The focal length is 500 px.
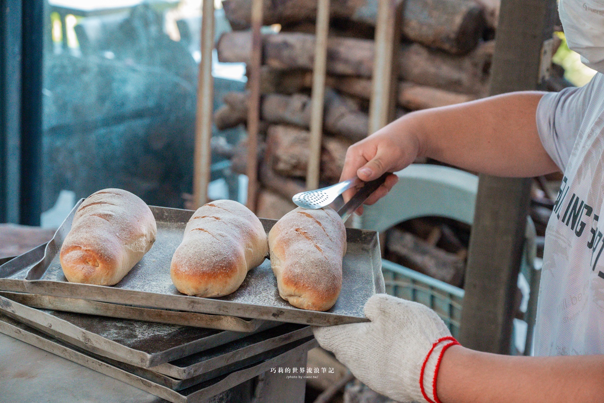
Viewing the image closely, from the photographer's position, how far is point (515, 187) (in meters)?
2.28

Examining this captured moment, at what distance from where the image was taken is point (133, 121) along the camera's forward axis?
4.75 meters

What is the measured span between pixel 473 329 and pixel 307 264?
172 cm

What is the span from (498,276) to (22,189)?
392cm

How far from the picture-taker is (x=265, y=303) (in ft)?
3.50

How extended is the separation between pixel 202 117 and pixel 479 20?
211cm

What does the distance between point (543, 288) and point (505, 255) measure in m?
1.09

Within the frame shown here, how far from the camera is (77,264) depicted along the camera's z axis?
105 cm

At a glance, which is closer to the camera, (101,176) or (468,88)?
(468,88)

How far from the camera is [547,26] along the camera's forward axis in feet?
7.07

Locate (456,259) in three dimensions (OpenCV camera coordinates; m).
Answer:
(0.99, 0.37, 3.19)

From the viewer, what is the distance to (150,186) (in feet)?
16.2

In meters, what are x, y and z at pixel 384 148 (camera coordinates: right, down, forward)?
(0.25, -0.16, 1.52)

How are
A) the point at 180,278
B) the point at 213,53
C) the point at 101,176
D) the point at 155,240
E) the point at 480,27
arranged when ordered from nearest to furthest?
the point at 180,278, the point at 155,240, the point at 480,27, the point at 213,53, the point at 101,176

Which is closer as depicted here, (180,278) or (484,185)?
(180,278)

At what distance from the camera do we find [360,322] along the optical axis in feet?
3.26

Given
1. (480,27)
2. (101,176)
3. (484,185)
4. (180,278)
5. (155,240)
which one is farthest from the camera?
(101,176)

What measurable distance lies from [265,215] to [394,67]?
1558mm

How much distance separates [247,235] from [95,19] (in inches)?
161

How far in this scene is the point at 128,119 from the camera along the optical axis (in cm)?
473

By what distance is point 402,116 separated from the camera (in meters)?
1.65

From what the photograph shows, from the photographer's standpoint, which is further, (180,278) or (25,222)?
(25,222)

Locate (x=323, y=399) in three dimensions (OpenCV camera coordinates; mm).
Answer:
(131, 1191, 3010)
